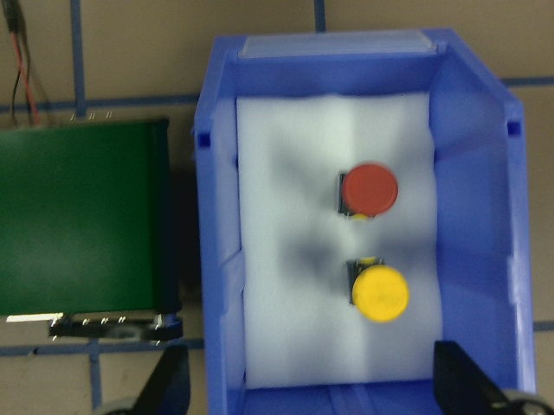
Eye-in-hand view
The red button at (370, 186): how do the jaws need to move on all three axes to get there in cm? Tell me briefly. Go 5.0 centimetres right, 5.9 centimetres up and 12.0 centimetres forward.
In the tool frame, what is the left/right and up/down move toward the blue bin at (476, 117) in cm? Tell me briefly. You'd go 12.7 centimetres right and 10.7 centimetres up.
How should I move, left or right, to get my gripper in line with the yellow button at (379, 290)? Tell me briefly. The answer is right.
Ignoring left-right and up-down, how far ahead of the fingers along the gripper's pointing direction is the blue bin in cm? Tell me briefly. 13.5 centimetres more.
fingertips to the yellow button at (379, 290), forward component along the gripper's pointing direction only in cm? Tell me briefly. About 11.4 centimetres along the axis.
